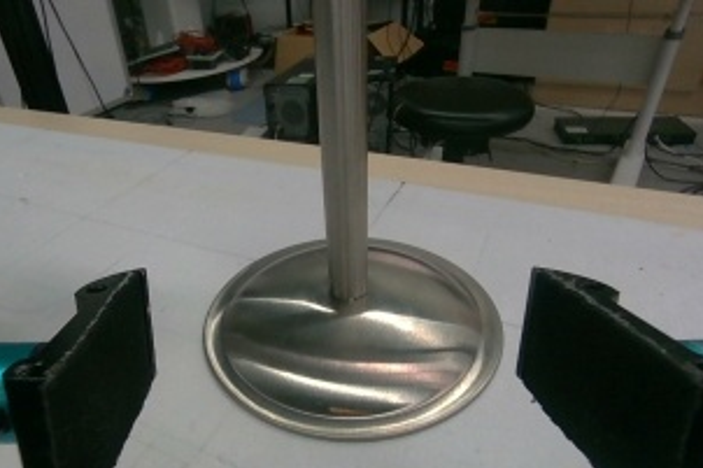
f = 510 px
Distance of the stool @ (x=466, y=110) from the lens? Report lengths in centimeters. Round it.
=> Around 107 cm.
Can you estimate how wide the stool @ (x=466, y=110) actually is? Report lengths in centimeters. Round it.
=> That'd be about 28 cm.
